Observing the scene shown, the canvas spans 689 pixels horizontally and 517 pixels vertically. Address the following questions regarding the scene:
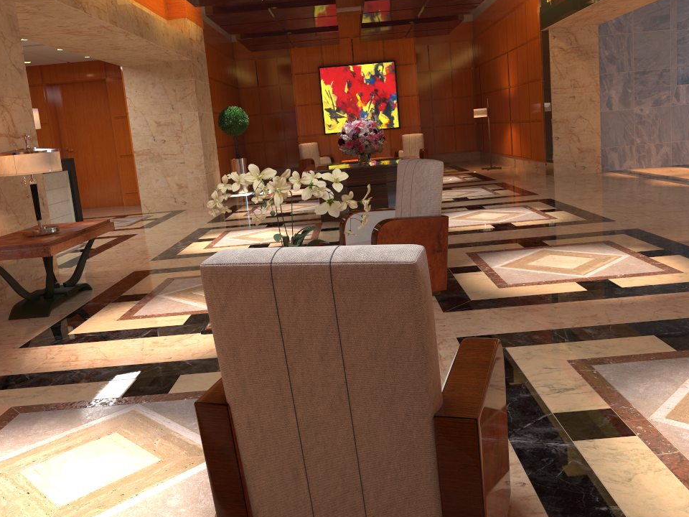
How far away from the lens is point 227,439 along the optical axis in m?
1.67

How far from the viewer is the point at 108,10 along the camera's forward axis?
302 inches

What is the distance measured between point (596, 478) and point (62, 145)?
45.2 feet

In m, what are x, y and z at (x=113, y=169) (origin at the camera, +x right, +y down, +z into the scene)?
(-4.99, -1.94, 13.76)

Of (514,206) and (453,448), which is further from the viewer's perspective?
(514,206)

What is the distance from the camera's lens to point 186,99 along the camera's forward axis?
1182cm

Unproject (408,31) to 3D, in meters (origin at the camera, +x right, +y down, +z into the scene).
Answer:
(1.45, -5.18, 14.28)

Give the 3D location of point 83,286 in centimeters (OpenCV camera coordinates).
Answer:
(-229, 24, 562)

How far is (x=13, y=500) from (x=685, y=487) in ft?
7.66

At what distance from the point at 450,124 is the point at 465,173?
4.60 metres

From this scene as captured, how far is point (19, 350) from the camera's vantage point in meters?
4.17

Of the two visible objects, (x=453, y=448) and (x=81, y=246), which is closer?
(x=453, y=448)

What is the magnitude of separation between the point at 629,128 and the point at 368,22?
565 cm

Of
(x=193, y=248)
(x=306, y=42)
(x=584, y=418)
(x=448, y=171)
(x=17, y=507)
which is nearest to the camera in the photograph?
(x=17, y=507)

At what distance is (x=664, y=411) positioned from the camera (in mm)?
2583

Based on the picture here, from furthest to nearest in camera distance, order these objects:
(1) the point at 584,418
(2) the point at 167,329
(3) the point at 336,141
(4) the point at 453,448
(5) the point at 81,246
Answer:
(3) the point at 336,141
(5) the point at 81,246
(2) the point at 167,329
(1) the point at 584,418
(4) the point at 453,448

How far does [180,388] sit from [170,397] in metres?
0.11

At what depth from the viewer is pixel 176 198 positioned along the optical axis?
12193mm

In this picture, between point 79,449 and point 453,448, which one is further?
point 79,449

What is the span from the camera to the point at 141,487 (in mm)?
2387

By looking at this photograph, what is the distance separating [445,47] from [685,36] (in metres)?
7.48

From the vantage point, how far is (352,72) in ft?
53.1

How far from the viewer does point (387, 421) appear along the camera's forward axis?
1504mm
